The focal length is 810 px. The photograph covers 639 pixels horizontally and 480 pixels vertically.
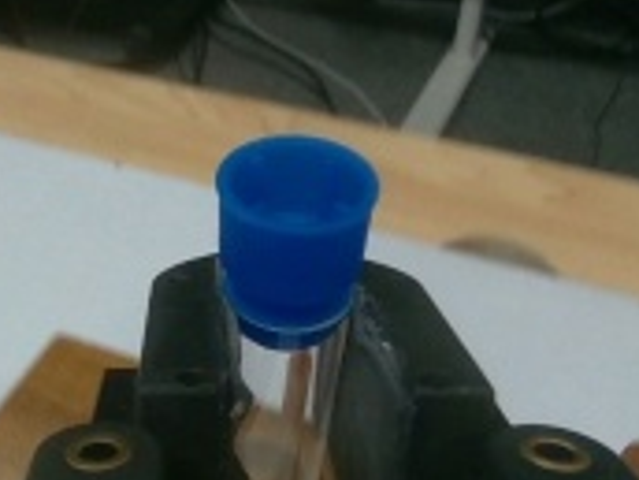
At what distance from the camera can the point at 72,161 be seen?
0.326m

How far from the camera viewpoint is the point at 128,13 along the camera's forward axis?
154.0 centimetres

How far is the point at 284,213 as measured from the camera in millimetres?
71

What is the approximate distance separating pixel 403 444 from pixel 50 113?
1.161 feet

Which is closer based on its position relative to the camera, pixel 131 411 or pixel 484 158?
pixel 131 411

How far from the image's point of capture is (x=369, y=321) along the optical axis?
0.283 ft

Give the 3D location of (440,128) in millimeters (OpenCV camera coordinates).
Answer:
(205, -194, 1484)

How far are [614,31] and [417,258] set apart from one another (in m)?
1.696

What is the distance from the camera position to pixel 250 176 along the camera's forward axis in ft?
0.235

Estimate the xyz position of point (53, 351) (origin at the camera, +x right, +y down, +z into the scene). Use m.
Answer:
(-0.047, 0.020, 0.137)

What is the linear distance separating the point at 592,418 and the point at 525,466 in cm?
18.7

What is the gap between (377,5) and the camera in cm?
190.8

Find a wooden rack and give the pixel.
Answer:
[27, 455]

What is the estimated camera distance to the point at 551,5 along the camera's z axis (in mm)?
1867

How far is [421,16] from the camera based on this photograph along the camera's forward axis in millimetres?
1874

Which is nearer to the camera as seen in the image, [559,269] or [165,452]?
[165,452]

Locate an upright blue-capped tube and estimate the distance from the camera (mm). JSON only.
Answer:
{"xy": [291, 325], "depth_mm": 76}

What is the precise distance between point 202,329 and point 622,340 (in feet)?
0.714

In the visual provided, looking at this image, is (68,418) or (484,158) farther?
(484,158)
